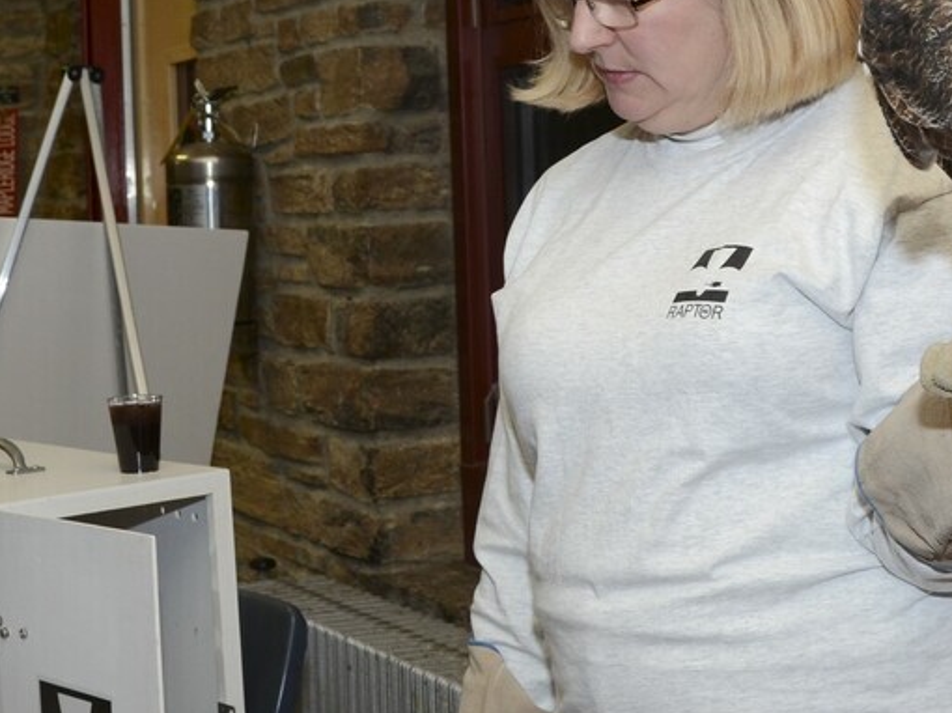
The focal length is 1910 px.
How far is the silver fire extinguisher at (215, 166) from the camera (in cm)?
417.6
